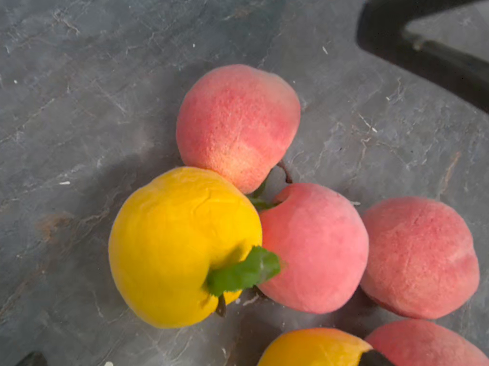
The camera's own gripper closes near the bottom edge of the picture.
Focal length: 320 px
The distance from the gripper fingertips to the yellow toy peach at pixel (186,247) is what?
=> 2.1 in
